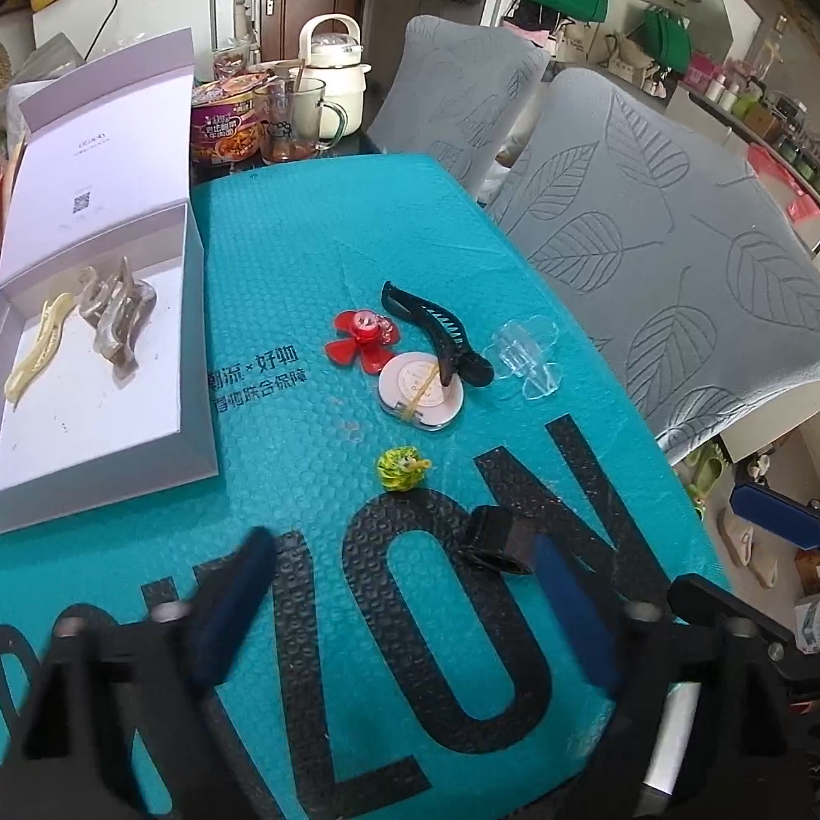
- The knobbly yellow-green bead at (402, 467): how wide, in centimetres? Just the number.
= 2.9
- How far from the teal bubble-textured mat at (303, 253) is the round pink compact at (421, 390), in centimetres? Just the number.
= 16.8
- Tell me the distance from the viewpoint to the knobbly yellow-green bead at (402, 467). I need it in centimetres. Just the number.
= 20.6
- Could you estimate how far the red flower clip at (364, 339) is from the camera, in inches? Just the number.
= 9.8
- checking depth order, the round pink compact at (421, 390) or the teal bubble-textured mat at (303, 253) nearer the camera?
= round pink compact
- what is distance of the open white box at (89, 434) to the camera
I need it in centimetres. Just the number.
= 20.8
